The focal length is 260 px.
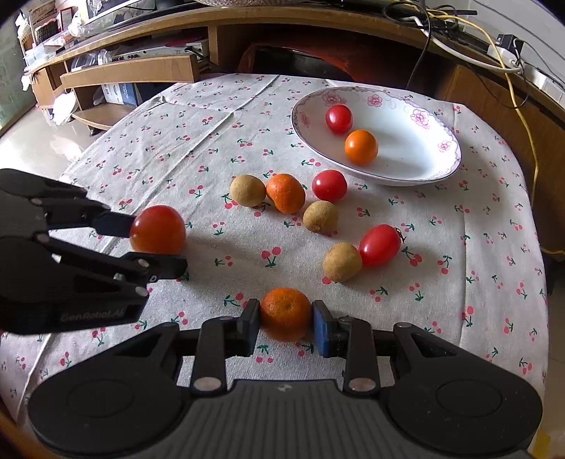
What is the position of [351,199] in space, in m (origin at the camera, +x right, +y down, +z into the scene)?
(0.058, -0.039, 0.219)

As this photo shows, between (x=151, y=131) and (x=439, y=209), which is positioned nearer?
(x=439, y=209)

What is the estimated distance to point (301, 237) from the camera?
0.198 metres

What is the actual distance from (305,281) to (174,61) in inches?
17.36

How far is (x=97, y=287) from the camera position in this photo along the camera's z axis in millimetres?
96

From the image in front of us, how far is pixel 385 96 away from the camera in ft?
0.905

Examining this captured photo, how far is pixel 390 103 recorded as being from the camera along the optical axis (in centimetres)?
27.7

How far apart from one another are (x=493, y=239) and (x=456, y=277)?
0.238ft

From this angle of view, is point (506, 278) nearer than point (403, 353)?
No

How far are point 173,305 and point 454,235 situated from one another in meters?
0.232

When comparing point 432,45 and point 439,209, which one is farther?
point 432,45

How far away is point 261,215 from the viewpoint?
0.688 ft

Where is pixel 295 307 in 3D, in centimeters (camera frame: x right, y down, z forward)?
(0.6, 3.1, 12.8)

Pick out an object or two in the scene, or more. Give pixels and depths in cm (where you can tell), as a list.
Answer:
- plate (438, 172)
- mandarin (285, 313): 12.6 cm

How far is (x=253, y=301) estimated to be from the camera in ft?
0.434

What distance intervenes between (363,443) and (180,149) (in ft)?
0.981

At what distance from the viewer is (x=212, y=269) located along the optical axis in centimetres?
18.3

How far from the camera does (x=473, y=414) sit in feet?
0.123
